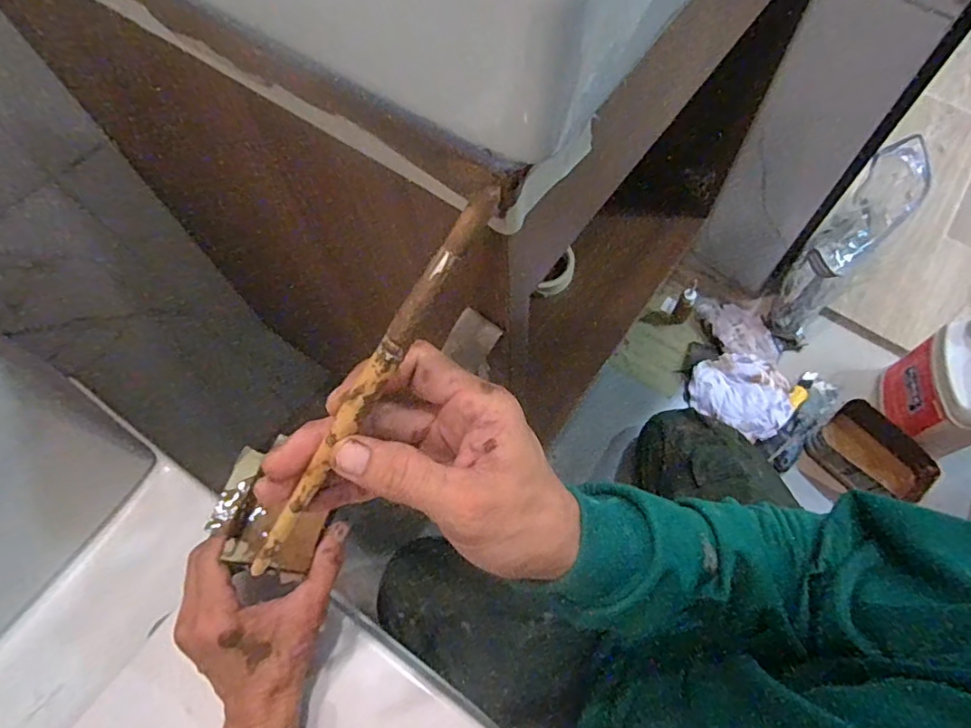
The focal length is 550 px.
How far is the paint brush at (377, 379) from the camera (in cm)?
22.9
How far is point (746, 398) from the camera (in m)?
0.975
